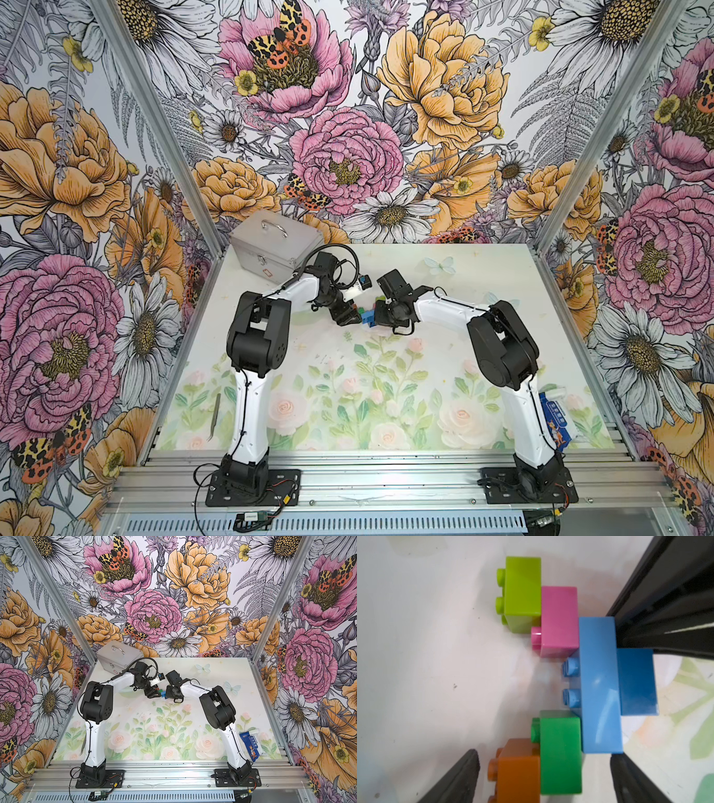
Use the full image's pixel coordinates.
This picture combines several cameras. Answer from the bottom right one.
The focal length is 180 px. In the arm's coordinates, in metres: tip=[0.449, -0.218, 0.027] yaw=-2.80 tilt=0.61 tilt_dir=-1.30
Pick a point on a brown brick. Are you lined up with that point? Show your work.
Brown brick: pixel (518, 778)
Spot straight below the gripper: (546, 759)
Gap right in the picture ~ -0.014 m
Gap up in the picture ~ -0.004 m
Picture right, in the arm's axes = (cos(yaw), sin(yaw)) = (cos(-2.80), sin(-2.80)) = (-0.942, -0.335)
Picture up, in the arm's axes = (-sin(yaw), cos(yaw)) = (0.335, -0.942)
Move = gap right * picture right + gap up * picture up = -0.014 * (-0.942, -0.335) + (-0.004) * (0.335, -0.942) = (0.012, 0.008) m
New position = tip + move = (0.449, -0.218) + (0.012, 0.008) = (0.461, -0.210) m
Distance to move = sqrt(0.012**2 + 0.008**2) = 0.014 m
Lined up (within 0.02 m)? 0.014 < 0.02, so yes
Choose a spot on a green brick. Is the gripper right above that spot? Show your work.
Green brick: pixel (560, 753)
Spot straight below the gripper: (546, 759)
Gap right in the picture ~ 0.006 m
Gap up in the picture ~ 0.006 m
Picture right, in the arm's axes = (cos(yaw), sin(yaw)) = (cos(-2.80), sin(-2.80)) = (-0.942, -0.335)
Picture up, in the arm's axes = (-sin(yaw), cos(yaw)) = (0.335, -0.942)
Move = gap right * picture right + gap up * picture up = 0.006 * (-0.942, -0.335) + 0.006 * (0.335, -0.942) = (-0.004, -0.008) m
New position = tip + move = (0.449, -0.218) + (-0.004, -0.008) = (0.445, -0.226) m
Distance to move = sqrt((-0.004)**2 + (-0.008)**2) = 0.009 m
Lined up (within 0.02 m)? 0.009 < 0.02, so yes
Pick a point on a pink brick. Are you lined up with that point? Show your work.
Pink brick: pixel (558, 620)
Spot straight below the gripper: (546, 759)
Gap right in the picture ~ 0.006 m
Gap up in the picture ~ 0.072 m
Picture right, in the arm's axes = (cos(yaw), sin(yaw)) = (cos(-2.80), sin(-2.80)) = (-0.942, -0.335)
Picture up, in the arm's axes = (-sin(yaw), cos(yaw)) = (0.335, -0.942)
Move = gap right * picture right + gap up * picture up = 0.006 * (-0.942, -0.335) + 0.072 * (0.335, -0.942) = (0.018, -0.070) m
New position = tip + move = (0.449, -0.218) + (0.018, -0.070) = (0.467, -0.288) m
Distance to move = sqrt(0.018**2 + (-0.070)**2) = 0.072 m
Lined up (within 0.02 m)? 0.072 >= 0.02, so no
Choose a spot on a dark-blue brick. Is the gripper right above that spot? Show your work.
Dark-blue brick: pixel (636, 682)
Spot straight below the gripper: (546, 759)
Gap right in the picture ~ 0.048 m
Gap up in the picture ~ 0.038 m
Picture right, in the arm's axes = (cos(yaw), sin(yaw)) = (cos(-2.80), sin(-2.80)) = (-0.942, -0.335)
Picture up, in the arm's axes = (-sin(yaw), cos(yaw)) = (0.335, -0.942)
Move = gap right * picture right + gap up * picture up = 0.048 * (-0.942, -0.335) + 0.038 * (0.335, -0.942) = (-0.032, -0.052) m
New position = tip + move = (0.449, -0.218) + (-0.032, -0.052) = (0.417, -0.270) m
Distance to move = sqrt((-0.032)**2 + (-0.052)**2) = 0.061 m
Lined up (within 0.02 m)? 0.061 >= 0.02, so no
